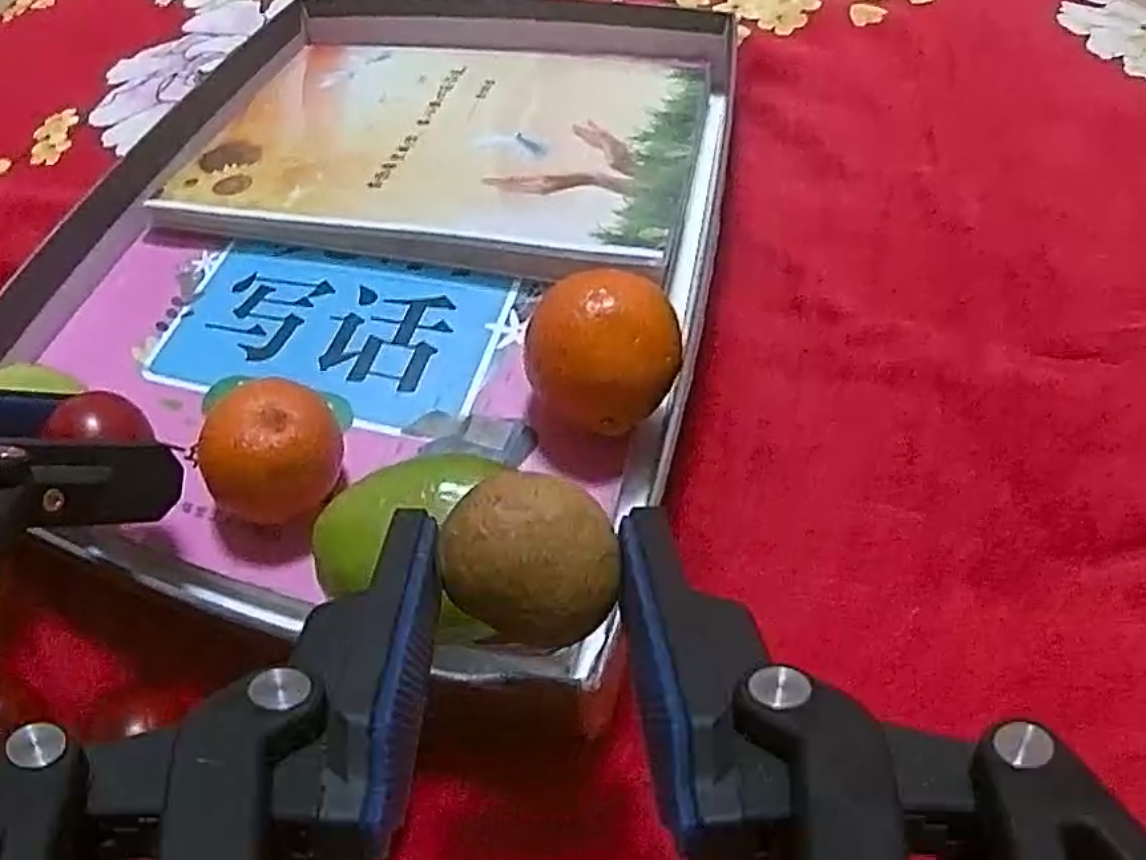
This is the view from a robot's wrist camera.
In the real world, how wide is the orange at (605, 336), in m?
about 0.040 m
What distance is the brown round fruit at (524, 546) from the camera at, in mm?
about 110 mm
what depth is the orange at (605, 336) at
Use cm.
about 20.3 cm
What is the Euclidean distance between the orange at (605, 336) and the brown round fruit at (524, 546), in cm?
about 9.8 cm
